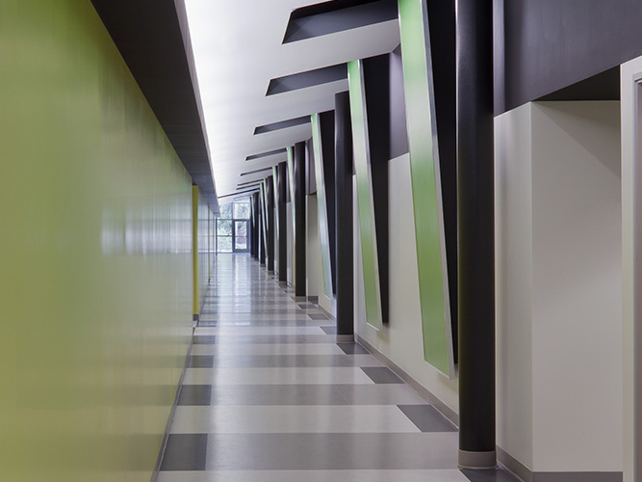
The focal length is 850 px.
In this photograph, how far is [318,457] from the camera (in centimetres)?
543

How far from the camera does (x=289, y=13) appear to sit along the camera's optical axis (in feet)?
20.0

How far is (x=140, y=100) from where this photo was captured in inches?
192

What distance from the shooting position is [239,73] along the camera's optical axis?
7.90 m

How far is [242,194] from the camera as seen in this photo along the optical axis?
38.3 metres

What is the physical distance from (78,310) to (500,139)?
3366 mm

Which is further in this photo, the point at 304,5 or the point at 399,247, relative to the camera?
the point at 399,247

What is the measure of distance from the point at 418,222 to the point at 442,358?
1065mm

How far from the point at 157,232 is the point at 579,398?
305cm

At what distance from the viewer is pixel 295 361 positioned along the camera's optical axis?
9.27 metres

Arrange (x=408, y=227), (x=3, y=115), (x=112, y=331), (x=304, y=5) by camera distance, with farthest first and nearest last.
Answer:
1. (x=408, y=227)
2. (x=304, y=5)
3. (x=112, y=331)
4. (x=3, y=115)

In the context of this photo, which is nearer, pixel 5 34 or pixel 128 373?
pixel 5 34

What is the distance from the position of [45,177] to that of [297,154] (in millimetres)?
14430

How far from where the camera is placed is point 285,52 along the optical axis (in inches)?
293

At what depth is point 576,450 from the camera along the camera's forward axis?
4868 mm

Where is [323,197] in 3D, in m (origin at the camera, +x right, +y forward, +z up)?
(0.02, 12.06, 0.62)

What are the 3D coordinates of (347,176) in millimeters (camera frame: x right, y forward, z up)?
(318, 10677, 801)

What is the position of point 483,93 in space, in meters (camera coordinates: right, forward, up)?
(0.95, 5.13, 0.87)

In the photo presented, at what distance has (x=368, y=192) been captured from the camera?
9.04 metres

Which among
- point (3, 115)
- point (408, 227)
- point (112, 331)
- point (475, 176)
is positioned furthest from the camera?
point (408, 227)

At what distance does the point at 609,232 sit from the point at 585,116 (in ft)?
2.21

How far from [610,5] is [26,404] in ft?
10.0

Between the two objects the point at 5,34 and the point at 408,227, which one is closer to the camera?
the point at 5,34
